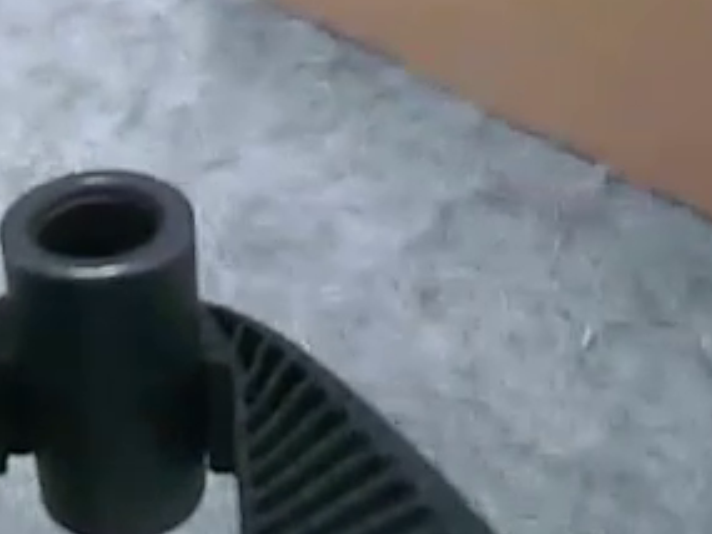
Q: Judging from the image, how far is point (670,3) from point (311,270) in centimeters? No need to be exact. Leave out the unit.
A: 9
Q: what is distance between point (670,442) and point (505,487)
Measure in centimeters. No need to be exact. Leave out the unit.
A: 3
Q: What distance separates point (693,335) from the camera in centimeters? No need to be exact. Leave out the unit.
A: 25
